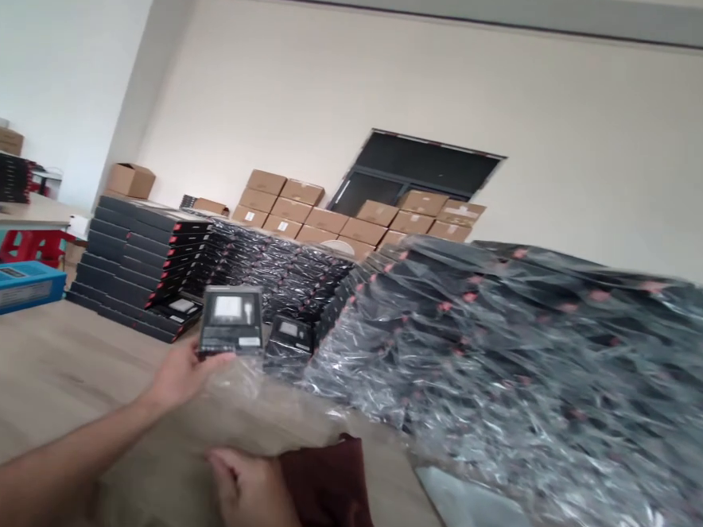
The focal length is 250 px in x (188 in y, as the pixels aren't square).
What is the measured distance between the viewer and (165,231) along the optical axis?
391mm

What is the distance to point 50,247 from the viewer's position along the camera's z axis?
1449mm

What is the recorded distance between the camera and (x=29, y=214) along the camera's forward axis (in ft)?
2.530

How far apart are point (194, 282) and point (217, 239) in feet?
0.694

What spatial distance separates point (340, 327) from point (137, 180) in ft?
10.505

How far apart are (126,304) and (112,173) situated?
2.960 metres

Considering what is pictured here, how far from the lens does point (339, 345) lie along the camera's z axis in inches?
19.45

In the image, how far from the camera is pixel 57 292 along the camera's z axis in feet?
1.322

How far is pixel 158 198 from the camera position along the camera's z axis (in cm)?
254.3

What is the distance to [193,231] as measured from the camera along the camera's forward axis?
0.472 metres

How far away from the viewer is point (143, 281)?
0.420 m

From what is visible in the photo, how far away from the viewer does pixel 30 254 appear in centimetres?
114.1

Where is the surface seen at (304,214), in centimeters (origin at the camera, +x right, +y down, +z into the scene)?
(-42.0, -59.8, 230.8)

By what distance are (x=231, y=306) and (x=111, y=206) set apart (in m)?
0.356

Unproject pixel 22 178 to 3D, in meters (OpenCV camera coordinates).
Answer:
(-1.512, -0.548, 0.761)

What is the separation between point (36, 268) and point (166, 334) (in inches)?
14.31

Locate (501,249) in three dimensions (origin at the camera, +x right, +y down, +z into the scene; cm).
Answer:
(22.4, -3.0, 51.3)
